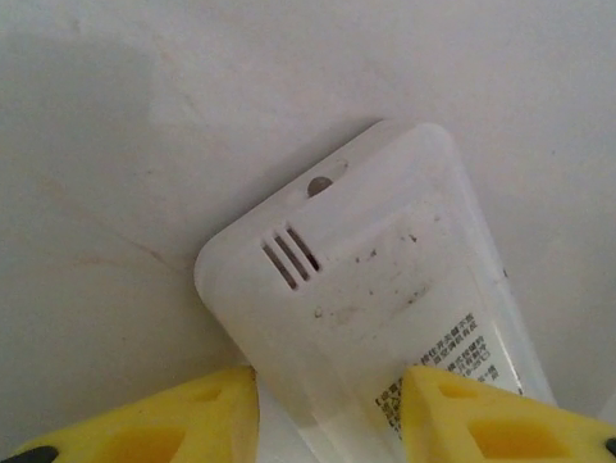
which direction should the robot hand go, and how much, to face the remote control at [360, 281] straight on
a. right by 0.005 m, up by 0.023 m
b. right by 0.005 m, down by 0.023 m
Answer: a. right by 0.005 m, up by 0.023 m
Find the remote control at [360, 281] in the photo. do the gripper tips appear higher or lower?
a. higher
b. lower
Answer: b. lower
